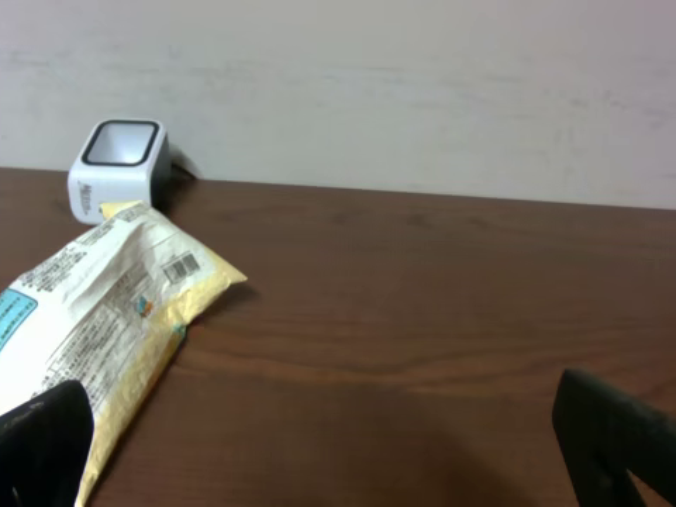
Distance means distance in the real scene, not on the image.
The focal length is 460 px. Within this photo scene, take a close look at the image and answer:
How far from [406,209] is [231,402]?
344mm

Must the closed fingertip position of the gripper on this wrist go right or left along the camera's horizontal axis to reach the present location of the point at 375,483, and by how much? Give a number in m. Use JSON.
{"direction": "right", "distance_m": 0.026}

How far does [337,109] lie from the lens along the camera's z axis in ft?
1.837

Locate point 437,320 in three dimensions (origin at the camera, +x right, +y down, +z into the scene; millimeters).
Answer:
(82, 56, 385)

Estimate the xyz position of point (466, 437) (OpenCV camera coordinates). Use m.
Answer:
(0.080, 0.114, 0.289)

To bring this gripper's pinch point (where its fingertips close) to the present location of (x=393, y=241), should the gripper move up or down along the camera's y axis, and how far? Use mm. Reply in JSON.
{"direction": "up", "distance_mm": 47}

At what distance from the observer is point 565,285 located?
44.4cm

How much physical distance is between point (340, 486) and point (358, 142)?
0.424 m

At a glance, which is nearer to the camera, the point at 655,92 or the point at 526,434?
the point at 526,434

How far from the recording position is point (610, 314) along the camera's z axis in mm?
408

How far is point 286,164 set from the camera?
0.599 meters

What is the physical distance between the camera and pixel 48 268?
0.276 meters

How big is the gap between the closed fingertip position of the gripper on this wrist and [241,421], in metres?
0.212

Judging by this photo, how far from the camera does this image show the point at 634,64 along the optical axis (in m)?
0.526

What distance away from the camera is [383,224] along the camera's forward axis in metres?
0.529

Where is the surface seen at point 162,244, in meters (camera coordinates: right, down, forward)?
(-0.130, -0.007, 0.331)

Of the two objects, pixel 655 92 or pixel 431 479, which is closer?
pixel 431 479

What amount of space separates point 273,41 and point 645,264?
18.49 inches

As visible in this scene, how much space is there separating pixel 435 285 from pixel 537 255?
0.133m

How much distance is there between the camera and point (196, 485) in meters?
0.249

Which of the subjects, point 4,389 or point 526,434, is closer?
point 4,389

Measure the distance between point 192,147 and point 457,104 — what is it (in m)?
0.339

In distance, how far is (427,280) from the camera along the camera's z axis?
0.437m

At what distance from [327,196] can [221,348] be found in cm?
29.5

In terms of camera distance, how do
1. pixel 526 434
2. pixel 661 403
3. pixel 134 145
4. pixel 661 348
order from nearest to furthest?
pixel 526 434
pixel 661 403
pixel 661 348
pixel 134 145

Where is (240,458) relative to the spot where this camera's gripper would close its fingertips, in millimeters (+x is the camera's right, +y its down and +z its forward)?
(-52, 86, 170)

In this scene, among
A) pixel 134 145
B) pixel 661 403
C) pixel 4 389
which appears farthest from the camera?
pixel 134 145
